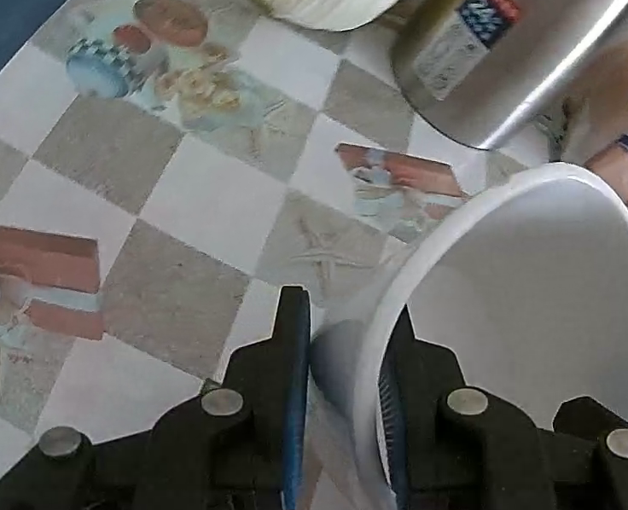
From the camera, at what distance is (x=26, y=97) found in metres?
0.25

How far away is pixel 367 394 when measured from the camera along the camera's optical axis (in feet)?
0.29

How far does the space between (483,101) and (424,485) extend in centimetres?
32.4

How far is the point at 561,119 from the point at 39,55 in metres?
0.45

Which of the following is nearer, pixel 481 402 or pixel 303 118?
pixel 481 402

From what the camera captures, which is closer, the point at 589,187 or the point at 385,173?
the point at 589,187

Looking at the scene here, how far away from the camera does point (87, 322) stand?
23.1 cm

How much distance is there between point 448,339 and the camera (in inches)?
6.83

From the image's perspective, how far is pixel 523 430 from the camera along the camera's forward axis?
0.07 m

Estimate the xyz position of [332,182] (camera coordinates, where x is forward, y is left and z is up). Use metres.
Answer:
(0.316, -0.011, 0.044)

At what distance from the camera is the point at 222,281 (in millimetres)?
266

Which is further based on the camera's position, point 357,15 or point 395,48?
point 395,48

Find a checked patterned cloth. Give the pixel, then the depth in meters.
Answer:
(134, 181), 0.264 meters

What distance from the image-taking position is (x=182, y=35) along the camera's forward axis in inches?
12.15

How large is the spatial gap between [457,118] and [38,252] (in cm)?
28.9

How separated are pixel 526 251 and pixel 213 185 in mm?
184

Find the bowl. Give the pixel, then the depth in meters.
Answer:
(543, 300), 0.156 meters

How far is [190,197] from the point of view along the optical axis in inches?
10.85

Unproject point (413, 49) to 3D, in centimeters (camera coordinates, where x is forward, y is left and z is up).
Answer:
(35.5, -7.3, 14.8)
